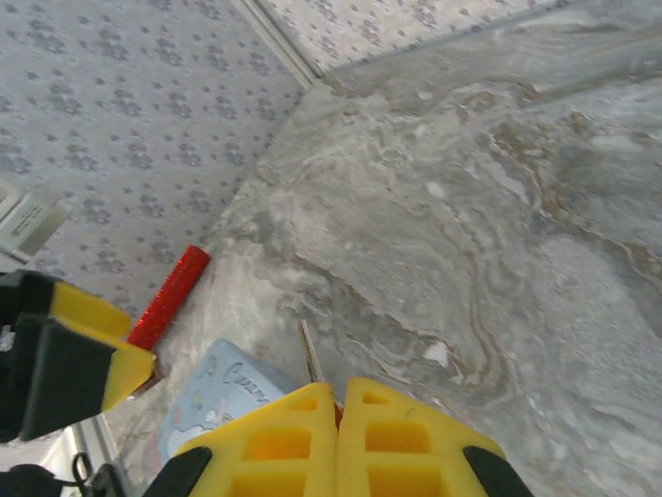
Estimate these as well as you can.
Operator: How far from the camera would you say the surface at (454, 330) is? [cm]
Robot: about 32.0 cm
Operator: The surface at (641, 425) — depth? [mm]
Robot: about 218 mm
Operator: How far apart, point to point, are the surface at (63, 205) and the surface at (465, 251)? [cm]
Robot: about 30.2 cm
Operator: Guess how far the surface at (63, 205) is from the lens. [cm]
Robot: about 23.8 cm
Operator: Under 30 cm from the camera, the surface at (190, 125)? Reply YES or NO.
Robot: NO
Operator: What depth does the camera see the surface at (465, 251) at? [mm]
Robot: about 356 mm
